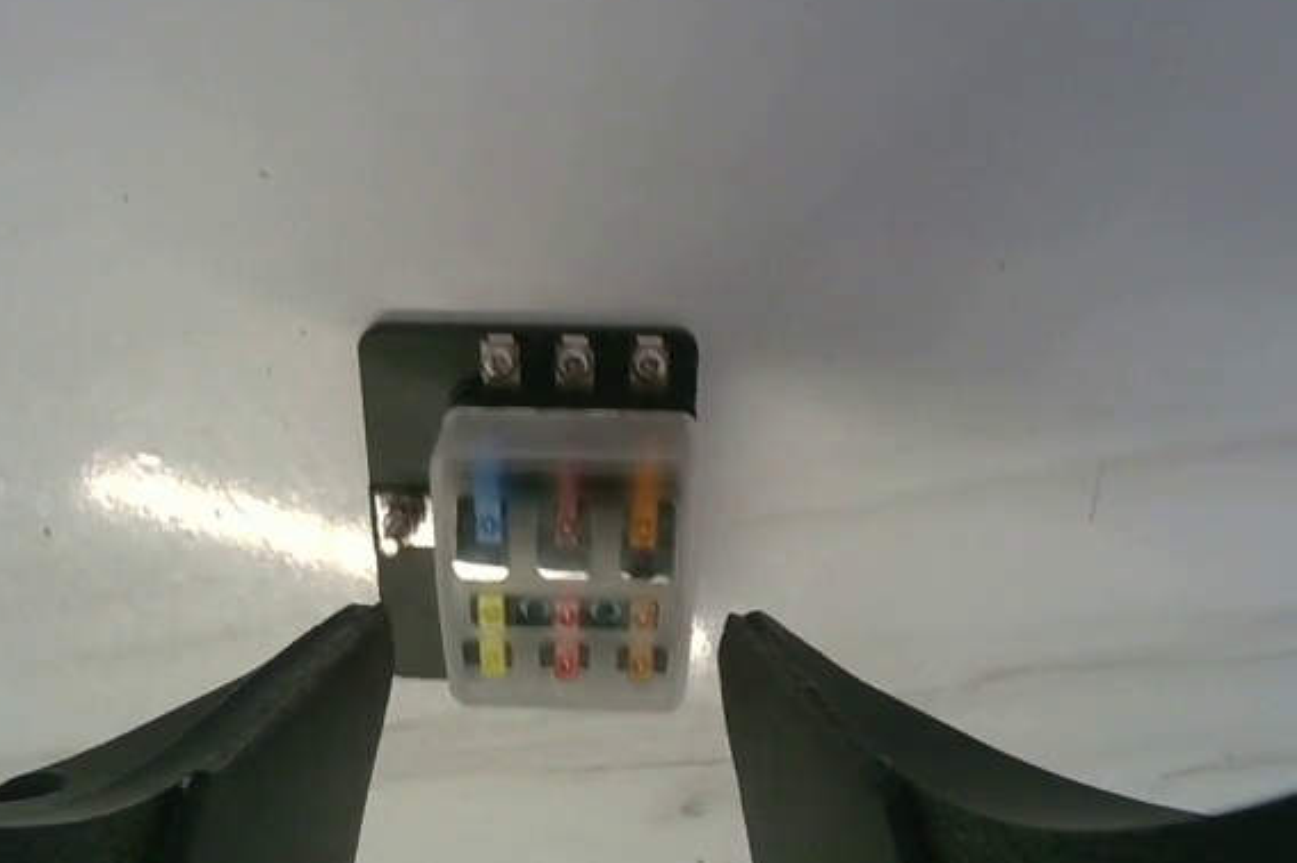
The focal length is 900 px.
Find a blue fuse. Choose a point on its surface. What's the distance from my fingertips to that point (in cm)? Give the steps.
Where the fingertips would meet: pixel (538, 628), depth ~ 14.9 cm
Blue fuse: pixel (487, 480), depth ~ 17.0 cm
Ahead = object depth - fingertip depth = 17.0 - 14.9 = 2.1 cm
Right of the fingertips ~ -1.1 cm
Down from the fingertips ~ -2.5 cm
Total distance = sqrt(ahead**2 + right**2 + down**2) = sqrt(2.1**2 + (-1.1)**2 + (-2.5)**2) = 3.4 cm
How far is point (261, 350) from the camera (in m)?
0.191
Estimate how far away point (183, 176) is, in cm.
17.8
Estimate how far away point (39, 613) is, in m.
0.222
